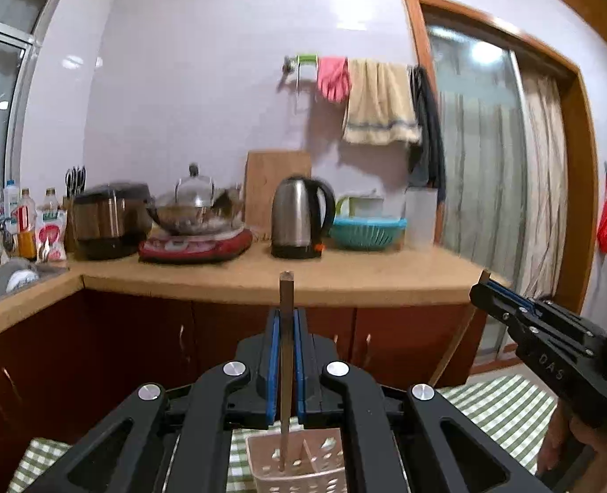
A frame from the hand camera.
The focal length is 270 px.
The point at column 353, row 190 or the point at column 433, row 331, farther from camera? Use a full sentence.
Of the point at column 353, row 190 and the point at column 433, row 331, the one sitting further away is the point at column 353, row 190.

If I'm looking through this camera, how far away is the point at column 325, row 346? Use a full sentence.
Looking through the camera, the point at column 325, row 346 is about 95 mm away.

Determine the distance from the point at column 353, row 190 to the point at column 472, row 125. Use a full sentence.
As the crow flies, the point at column 353, row 190 to the point at column 472, row 125 is 920 mm.

